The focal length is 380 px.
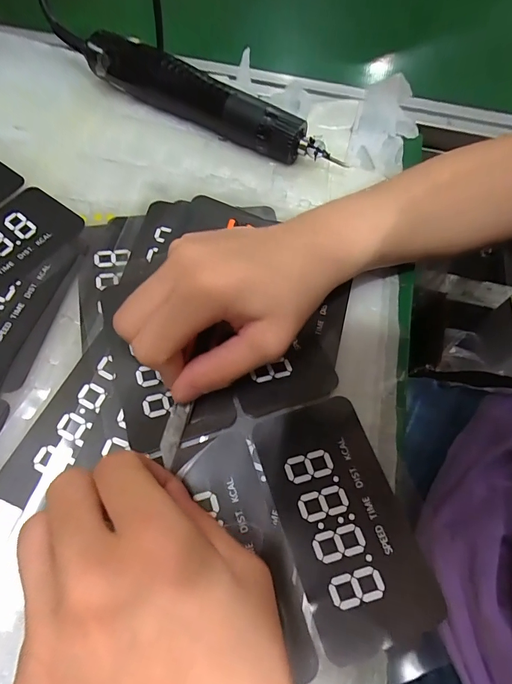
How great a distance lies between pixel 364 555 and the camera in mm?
184

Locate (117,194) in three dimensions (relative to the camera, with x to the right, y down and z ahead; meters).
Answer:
(-0.102, -0.109, 0.282)

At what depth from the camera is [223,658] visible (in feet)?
0.36

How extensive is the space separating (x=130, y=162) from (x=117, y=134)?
3.5 cm

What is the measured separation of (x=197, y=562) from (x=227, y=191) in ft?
0.80

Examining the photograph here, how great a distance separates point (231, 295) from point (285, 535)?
0.396ft

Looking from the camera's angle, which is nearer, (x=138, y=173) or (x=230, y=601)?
(x=230, y=601)

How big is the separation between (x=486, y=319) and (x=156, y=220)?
0.95m

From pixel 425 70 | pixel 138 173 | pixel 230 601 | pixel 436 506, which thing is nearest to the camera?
pixel 230 601

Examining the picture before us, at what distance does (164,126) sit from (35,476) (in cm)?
28.0

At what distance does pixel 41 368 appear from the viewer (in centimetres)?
22.1

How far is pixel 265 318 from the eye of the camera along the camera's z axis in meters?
0.19

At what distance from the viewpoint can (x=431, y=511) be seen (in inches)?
14.16

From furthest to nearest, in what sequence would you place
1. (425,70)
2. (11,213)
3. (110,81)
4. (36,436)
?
(425,70) → (110,81) → (11,213) → (36,436)

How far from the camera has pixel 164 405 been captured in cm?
21.4

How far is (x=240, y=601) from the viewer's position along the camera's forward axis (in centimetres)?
12.6

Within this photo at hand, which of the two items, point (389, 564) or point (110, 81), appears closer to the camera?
point (389, 564)

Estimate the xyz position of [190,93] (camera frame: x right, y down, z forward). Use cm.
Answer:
(-5.2, -19.5, 30.0)

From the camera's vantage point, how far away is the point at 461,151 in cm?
28.4

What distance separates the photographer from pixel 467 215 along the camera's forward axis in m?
0.25

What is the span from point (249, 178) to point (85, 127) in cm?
14.2

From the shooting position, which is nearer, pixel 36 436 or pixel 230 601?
pixel 230 601

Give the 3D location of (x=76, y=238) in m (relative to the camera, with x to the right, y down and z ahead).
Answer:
(-0.123, -0.071, 0.261)
